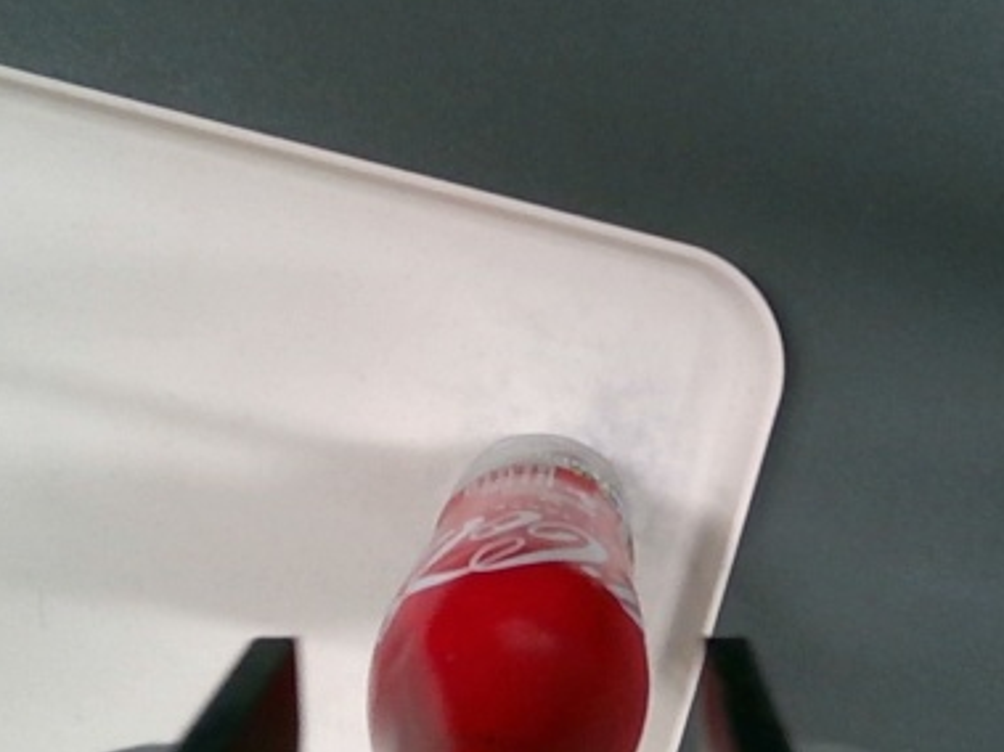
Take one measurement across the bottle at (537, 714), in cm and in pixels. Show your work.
Physical size ≈ 4.8 cm
Edges: (370, 694), (643, 727)
Size in pixels = √((643 − 370)² + (727 − 694)²) = 275 px
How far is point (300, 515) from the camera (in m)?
0.294
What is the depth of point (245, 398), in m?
0.292
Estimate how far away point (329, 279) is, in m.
0.288
